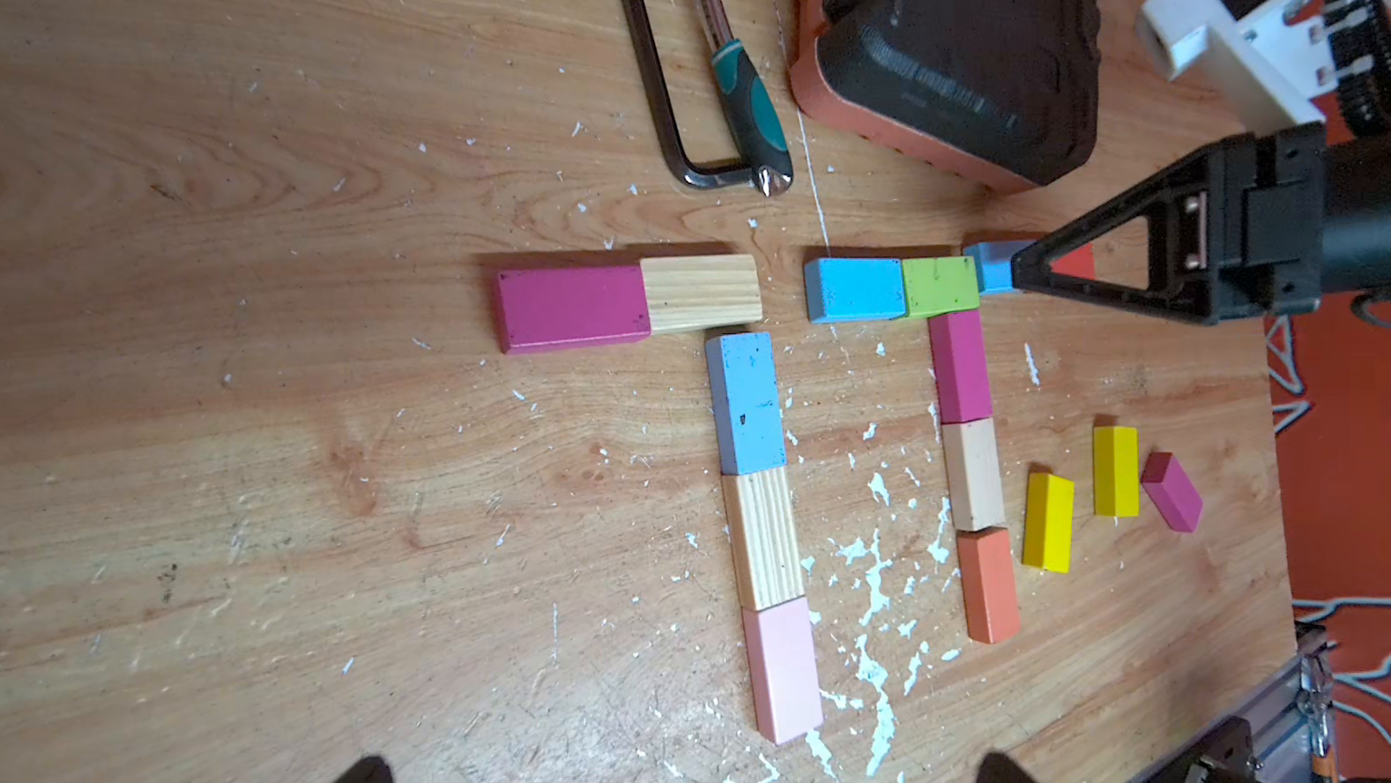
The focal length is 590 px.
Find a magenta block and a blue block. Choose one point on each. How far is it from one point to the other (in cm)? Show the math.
Magenta block: at (559, 307), depth ≈ 23.4 cm
Blue block: at (740, 354), depth ≈ 27.3 cm
Offset in the image plane ≈ 7.6 cm
Depth offset = 27.3 − 23.4 = 3.9 cm
Straight-line distance = √(offset in the image plane² + depth offset²) = √(7.6² + 3.9²) = 8.5 cm
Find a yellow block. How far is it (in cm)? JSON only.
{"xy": [1046, 553], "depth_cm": 38.0}
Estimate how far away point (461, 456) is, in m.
0.229
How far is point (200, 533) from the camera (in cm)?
19.2
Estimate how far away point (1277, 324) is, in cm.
61.3
